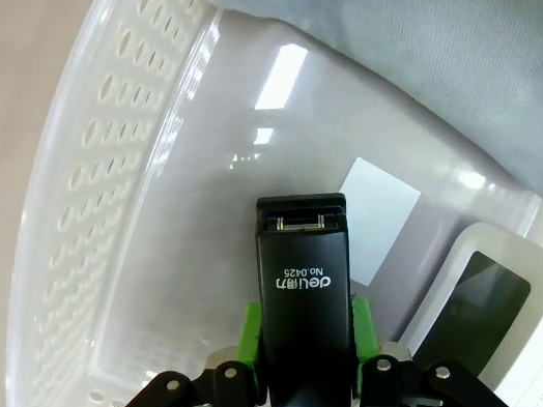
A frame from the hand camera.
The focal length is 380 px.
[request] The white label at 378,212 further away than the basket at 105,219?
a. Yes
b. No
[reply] a.
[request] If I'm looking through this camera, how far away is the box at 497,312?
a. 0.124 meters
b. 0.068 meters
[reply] a.
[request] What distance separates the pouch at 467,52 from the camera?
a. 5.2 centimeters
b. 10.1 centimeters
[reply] b.
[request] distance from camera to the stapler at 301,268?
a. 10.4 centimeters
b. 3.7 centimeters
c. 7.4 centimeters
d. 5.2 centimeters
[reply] a.
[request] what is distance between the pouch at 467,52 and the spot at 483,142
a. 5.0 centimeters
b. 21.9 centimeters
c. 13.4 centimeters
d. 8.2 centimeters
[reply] a.
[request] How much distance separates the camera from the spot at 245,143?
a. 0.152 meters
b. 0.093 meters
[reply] a.
